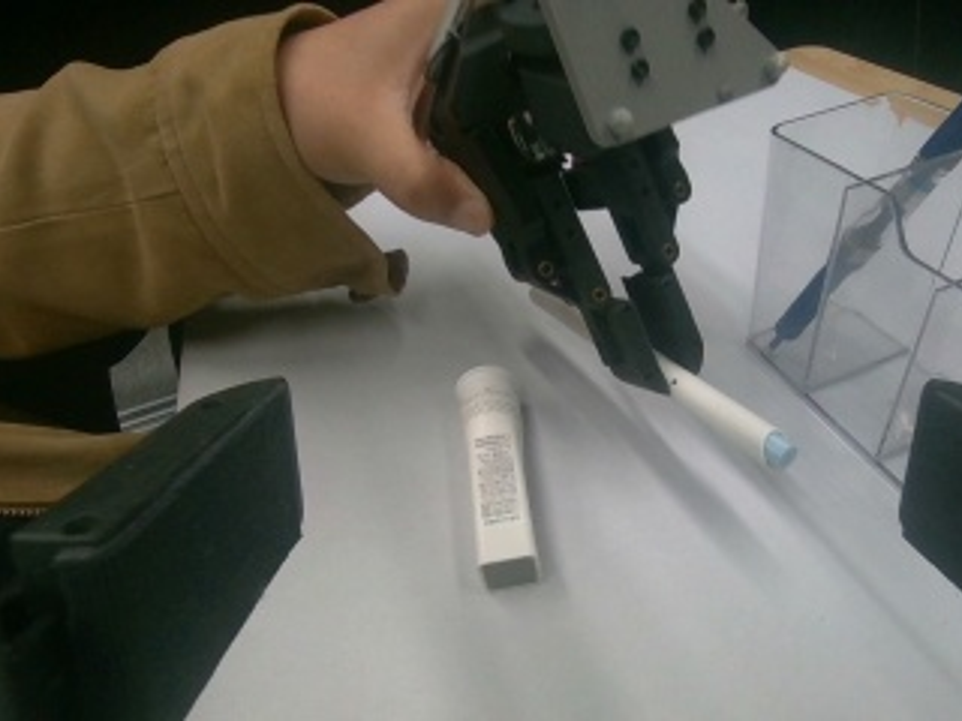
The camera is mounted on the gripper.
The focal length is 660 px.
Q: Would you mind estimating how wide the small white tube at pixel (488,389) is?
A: 18 mm
